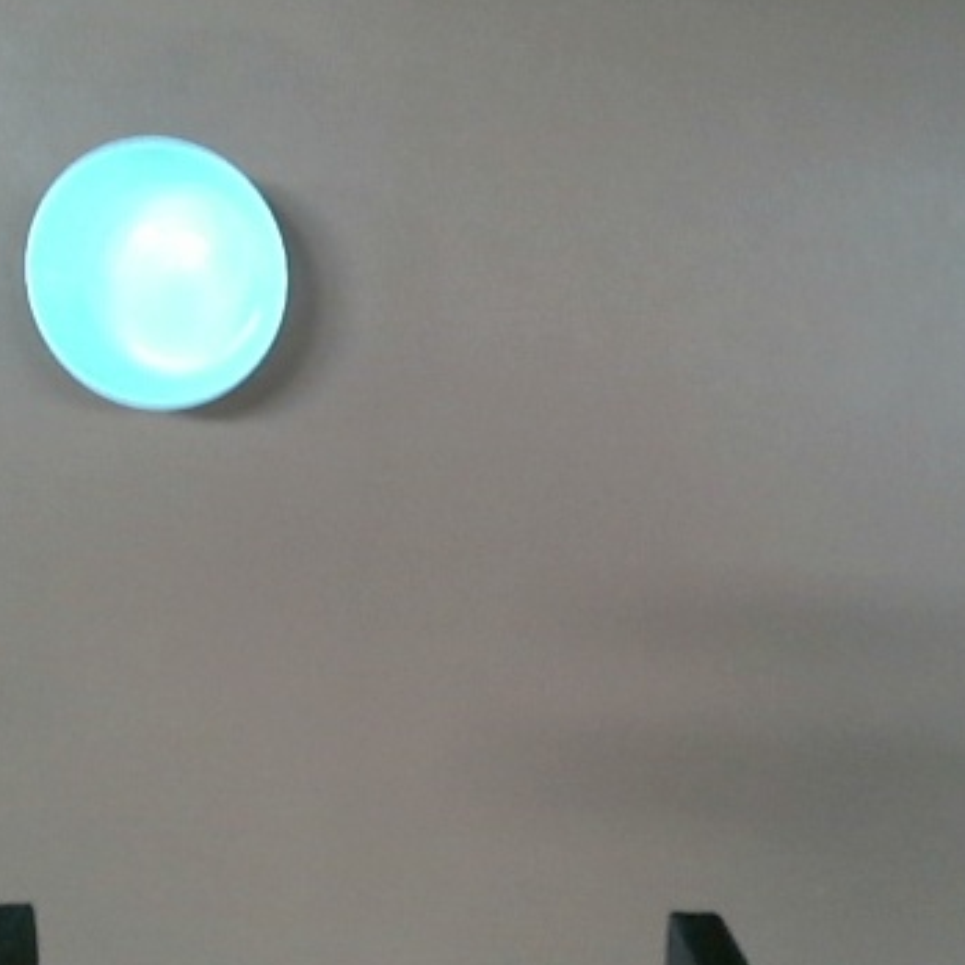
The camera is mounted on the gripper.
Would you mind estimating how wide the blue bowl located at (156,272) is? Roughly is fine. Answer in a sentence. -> I'd estimate 12 centimeters.
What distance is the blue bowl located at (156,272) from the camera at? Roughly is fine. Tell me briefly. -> Approximately 52 centimeters.
